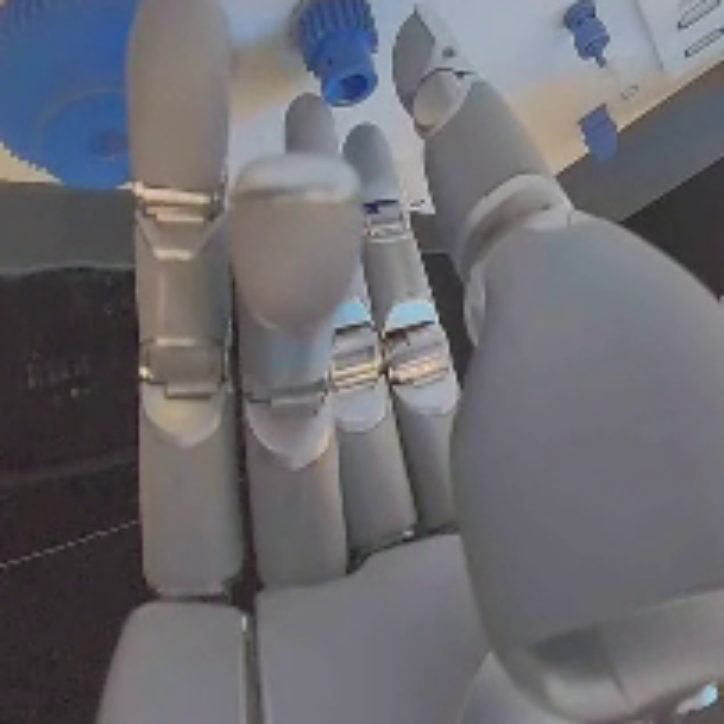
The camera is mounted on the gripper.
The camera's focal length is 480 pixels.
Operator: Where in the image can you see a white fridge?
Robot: The camera can't see the white fridge from here.
